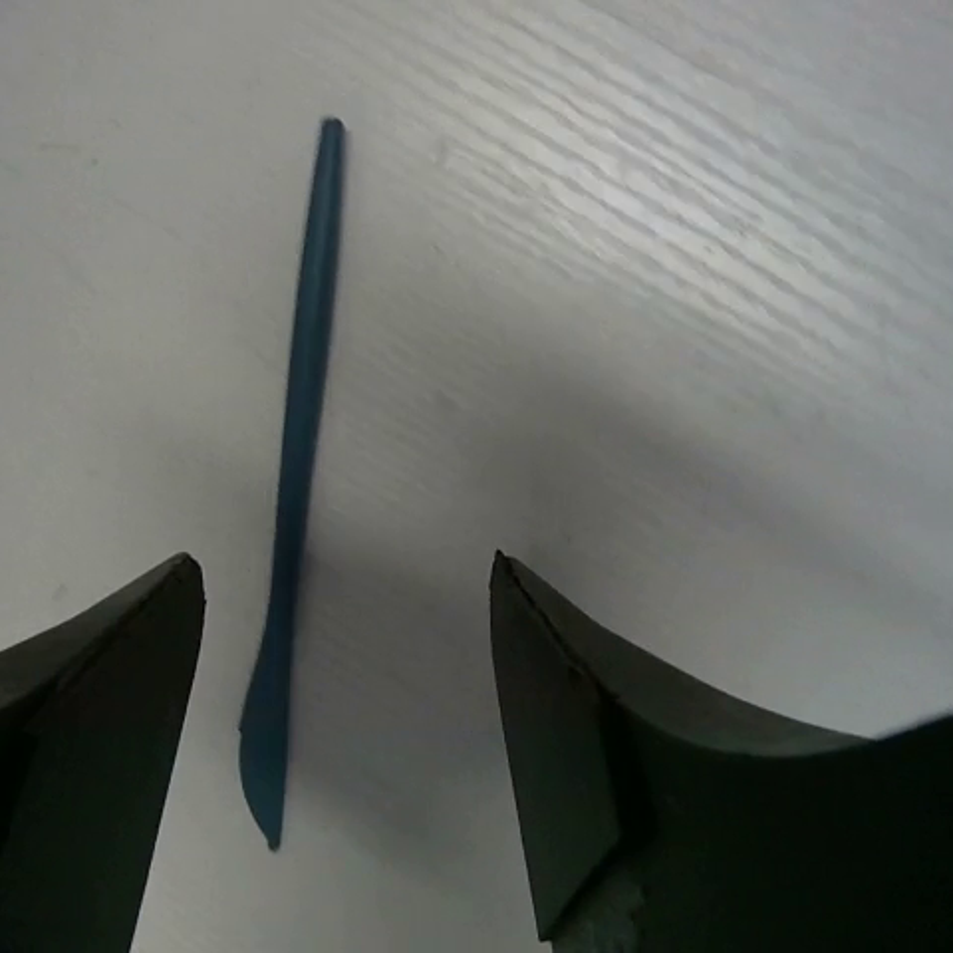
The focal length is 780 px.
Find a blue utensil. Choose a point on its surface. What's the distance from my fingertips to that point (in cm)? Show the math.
Where the fingertips would meet: pixel (344, 575), depth ≈ 14.9 cm
Blue utensil: pixel (265, 719), depth ≈ 20.9 cm
Ahead = object depth - fingertip depth = 20.9 - 14.9 = 6.0 cm
Right of the fingertips ≈ -2.4 cm
Down from the fingertips ≈ 4.6 cm
Straight-line distance = √(ahead² + right² + down²) = √(6.0² + (-2.4)² + 4.6²) = 7.9 cm
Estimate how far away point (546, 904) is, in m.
0.099
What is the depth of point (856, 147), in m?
0.149
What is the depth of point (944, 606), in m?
0.164
